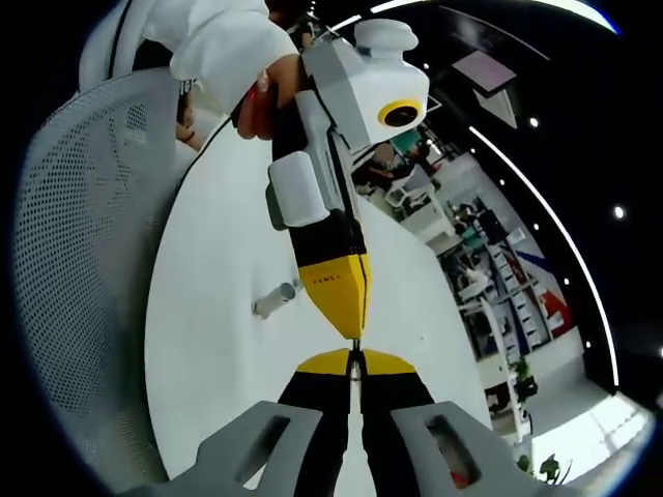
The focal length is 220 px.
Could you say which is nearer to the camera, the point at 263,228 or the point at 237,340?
the point at 237,340

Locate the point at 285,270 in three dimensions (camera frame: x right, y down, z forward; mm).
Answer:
(-89, 25, 317)

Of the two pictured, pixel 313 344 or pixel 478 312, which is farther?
pixel 478 312

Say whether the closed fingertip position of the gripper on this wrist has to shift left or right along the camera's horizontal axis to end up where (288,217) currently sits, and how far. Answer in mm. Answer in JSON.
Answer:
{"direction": "left", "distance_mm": 29}

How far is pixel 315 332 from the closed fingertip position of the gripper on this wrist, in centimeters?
18.4

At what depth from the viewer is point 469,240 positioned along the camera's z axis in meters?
3.558

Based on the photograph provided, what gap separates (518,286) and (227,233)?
541.5 cm

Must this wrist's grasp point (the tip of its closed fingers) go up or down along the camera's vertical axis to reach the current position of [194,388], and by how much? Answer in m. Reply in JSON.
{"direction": "down", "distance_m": 0.065}

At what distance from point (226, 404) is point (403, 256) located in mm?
685

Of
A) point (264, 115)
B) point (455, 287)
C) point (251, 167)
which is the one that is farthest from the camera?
point (455, 287)

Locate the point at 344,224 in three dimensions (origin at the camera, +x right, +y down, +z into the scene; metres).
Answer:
(0.000, -0.014, 0.101)

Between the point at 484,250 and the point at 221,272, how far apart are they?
562.3 cm

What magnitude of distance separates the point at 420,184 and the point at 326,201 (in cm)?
277.1

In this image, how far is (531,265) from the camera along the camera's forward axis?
376.0cm

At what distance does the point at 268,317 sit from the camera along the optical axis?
0.253 meters

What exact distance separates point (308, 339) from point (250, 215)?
20.3 cm

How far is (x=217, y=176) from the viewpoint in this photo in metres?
0.295

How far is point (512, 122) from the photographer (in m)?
1.876

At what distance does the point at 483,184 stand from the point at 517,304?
3.160 metres

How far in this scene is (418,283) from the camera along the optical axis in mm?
720

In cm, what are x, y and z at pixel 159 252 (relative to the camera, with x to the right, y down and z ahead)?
(-20.5, -0.2, 17.8)

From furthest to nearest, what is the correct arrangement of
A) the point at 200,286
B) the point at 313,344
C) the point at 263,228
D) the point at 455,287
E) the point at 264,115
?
1. the point at 455,287
2. the point at 263,228
3. the point at 313,344
4. the point at 200,286
5. the point at 264,115

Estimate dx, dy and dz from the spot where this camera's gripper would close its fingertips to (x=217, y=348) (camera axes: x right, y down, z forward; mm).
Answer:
(-136, 36, 58)

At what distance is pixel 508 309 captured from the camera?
377.6 centimetres

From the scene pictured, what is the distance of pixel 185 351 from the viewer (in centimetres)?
15.5

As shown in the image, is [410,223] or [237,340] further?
[410,223]

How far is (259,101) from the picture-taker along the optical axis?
0.365 ft
